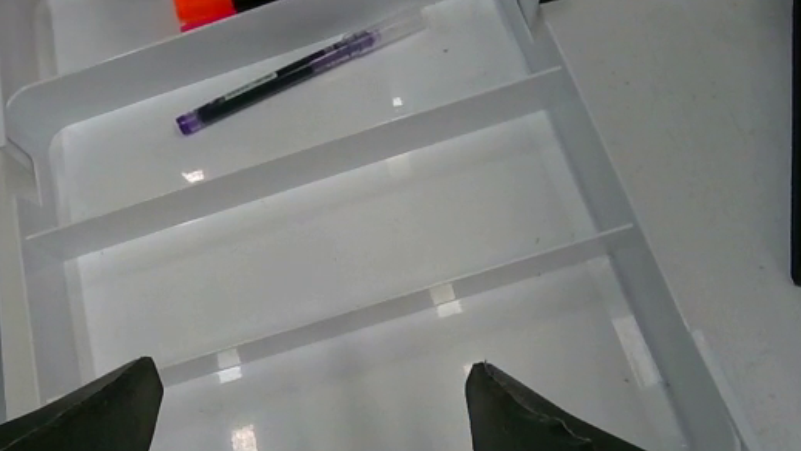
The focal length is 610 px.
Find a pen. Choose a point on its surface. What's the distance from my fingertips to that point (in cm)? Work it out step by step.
Where the fingertips would meet: at (311, 377), depth ≈ 14.9 cm
Pen: at (392, 30), depth ≈ 32.2 cm
Ahead = object depth - fingertip depth = 32.2 - 14.9 = 17.3 cm
Right of the fingertips ≈ 3.6 cm
Down from the fingertips ≈ -16.7 cm
Straight-line distance = sqrt(ahead^2 + right^2 + down^2) = sqrt(17.3^2 + 3.6^2 + (-16.7)^2) = 24.3 cm
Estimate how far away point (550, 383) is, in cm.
26.5
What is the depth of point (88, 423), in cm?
10.9
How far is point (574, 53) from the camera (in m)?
0.31
